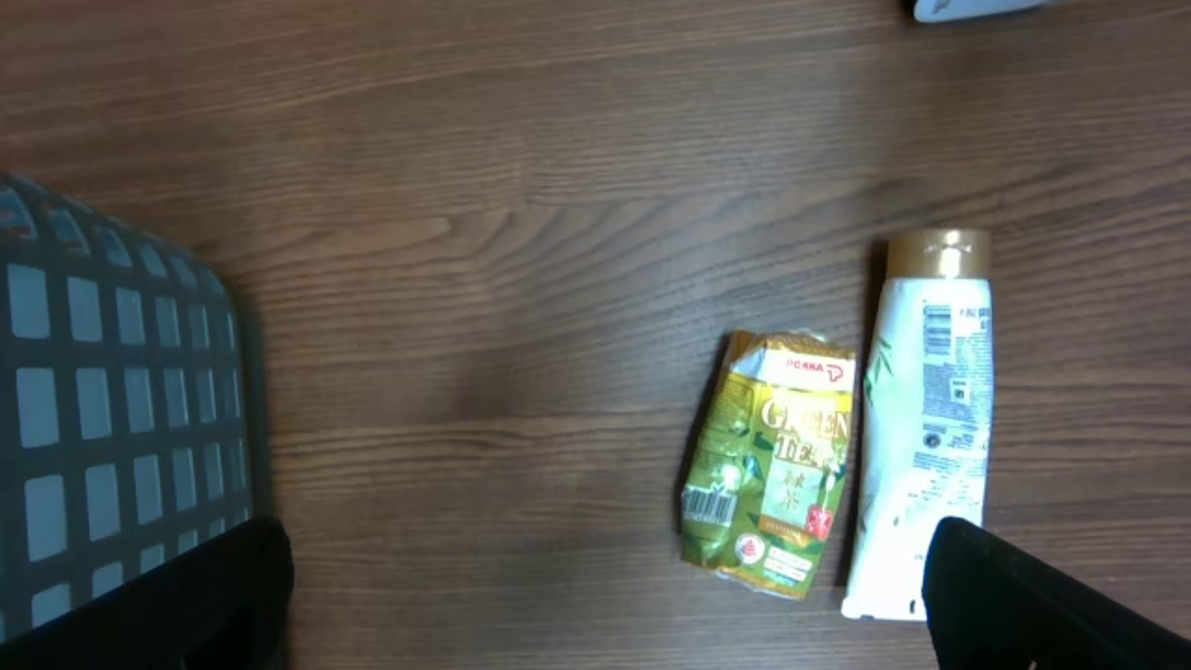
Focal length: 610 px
To place the white tube at the horizontal centre of the image, should we move it left or right?

Left.

Estimate the width of the green packet: is it below 200 mm? Yes or no?

Yes.

In the camera image, is the green packet up or down from the white tube?

Down.

